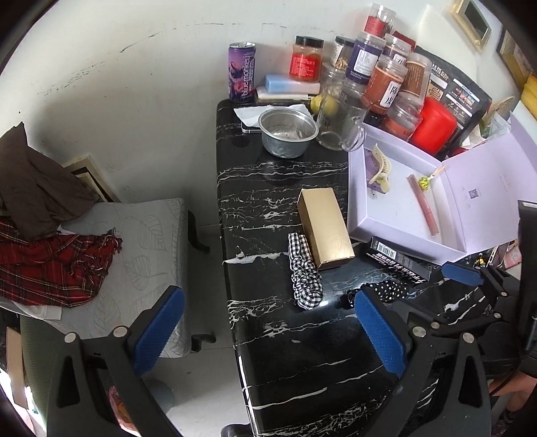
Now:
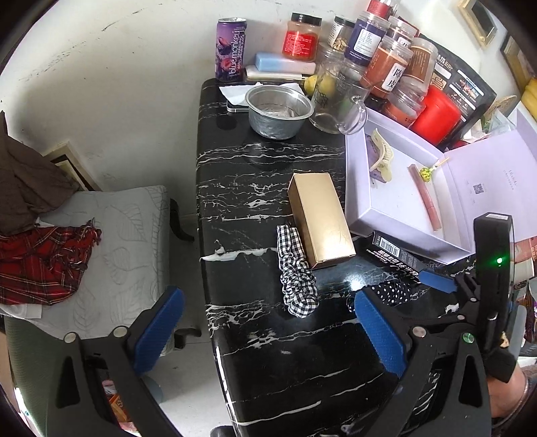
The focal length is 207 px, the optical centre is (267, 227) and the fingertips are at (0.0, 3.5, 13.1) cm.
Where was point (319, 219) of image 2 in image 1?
[323, 227]
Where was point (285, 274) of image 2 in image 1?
[295, 273]
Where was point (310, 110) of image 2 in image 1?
[315, 131]
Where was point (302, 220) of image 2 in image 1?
[309, 229]
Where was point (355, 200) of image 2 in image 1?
[356, 210]
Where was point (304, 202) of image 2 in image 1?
[311, 213]
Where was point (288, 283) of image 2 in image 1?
[298, 281]
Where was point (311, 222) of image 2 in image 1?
[317, 230]
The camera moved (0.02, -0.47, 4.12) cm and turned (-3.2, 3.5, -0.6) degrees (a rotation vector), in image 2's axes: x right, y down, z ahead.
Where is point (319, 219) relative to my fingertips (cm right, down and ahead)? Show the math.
In image 1: (323, 227)
Lens distortion: small
With the camera's turn undone = (323, 227) rotated by (3.2, -3.5, 0.6) degrees = (310, 216)
Shift in x = 310 - 319 = -9 px, too small to triangulate
Depth ≈ 19.9 cm
Right of the camera = (x - centre x) * depth / focal length = (319 - 267) * 19.9 / 207 = 5.0 cm
Down from the camera = (y - centre y) * depth / focal length = (219 - 227) * 19.9 / 207 = -0.8 cm
From the fingertips = (right, down, depth) - fingertips = (5.0, -0.8, 19.9) - (0.0, 3.5, 13.1) = (5.0, -4.3, 6.8) cm
Would the fingertips close on that exact spot? no
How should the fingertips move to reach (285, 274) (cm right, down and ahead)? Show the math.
In image 1: (295, 273)
Lens distortion: small
With the camera's turn undone = (295, 273) rotated by (3.2, -3.5, 0.6) degrees = (282, 261)
Shift in y = 261 - 274 = -13 px
Pixels from centre = 261 - 227 = 34 px
Depth = (focal length * move down - pixels from centre * move ahead) / shift = (207 * (-0.47) - 34 * 4.12) / (-13) = (-97.29 - 140.08) / (-13) = -237.37 / (-13) = 18.3 cm
Right of the camera = (x - centre x) * depth / focal length = (285 - 267) * 18.3 / 207 = 1.6 cm
Down from the camera = (y - centre y) * depth / focal length = (274 - 227) * 18.3 / 207 = 4.2 cm
From the fingertips = (right, down, depth) - fingertips = (1.6, 4.2, 18.3) - (0.0, 3.5, 13.1) = (1.6, 0.7, 5.2) cm
Would the fingertips close on that exact spot? no
